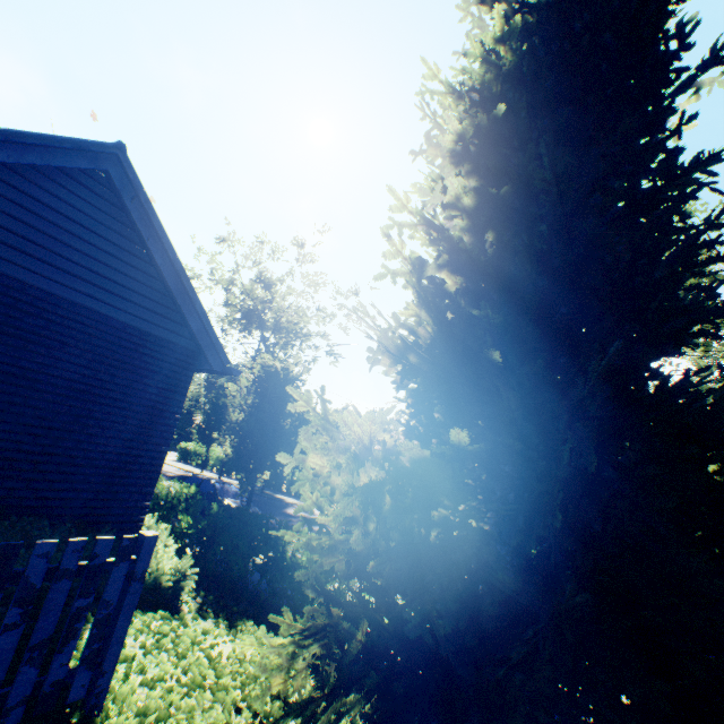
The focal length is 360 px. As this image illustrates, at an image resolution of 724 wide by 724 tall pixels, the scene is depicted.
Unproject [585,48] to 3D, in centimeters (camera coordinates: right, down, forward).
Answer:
(320, -450, 519)

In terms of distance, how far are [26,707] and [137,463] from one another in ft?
11.9

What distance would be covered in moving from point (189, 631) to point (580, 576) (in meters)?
5.06

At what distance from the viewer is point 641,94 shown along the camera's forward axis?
4.96 meters

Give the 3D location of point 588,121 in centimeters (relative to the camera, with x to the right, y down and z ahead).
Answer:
(353, -375, 564)

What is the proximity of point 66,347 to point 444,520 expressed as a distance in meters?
5.64

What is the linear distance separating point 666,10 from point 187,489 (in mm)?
14508

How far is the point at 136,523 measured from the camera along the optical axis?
6.08 metres

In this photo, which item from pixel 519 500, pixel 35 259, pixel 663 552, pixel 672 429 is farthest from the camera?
pixel 35 259

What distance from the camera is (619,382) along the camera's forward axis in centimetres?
407

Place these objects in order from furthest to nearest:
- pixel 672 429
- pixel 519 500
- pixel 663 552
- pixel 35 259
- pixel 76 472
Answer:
1. pixel 76 472
2. pixel 35 259
3. pixel 519 500
4. pixel 663 552
5. pixel 672 429

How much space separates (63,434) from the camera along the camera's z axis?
5188 mm

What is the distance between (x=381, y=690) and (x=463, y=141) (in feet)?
19.8

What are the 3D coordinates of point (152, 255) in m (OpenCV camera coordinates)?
(-3.28, -1.67, 5.66)

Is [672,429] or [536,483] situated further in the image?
[536,483]

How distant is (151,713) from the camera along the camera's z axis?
327 centimetres

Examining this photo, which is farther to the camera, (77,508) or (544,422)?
(77,508)

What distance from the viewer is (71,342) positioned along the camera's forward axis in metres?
5.23

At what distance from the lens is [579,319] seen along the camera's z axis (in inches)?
168

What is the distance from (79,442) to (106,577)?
194cm

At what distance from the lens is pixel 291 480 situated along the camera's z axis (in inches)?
1110

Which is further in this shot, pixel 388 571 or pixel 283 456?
pixel 283 456

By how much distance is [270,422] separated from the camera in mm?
13273
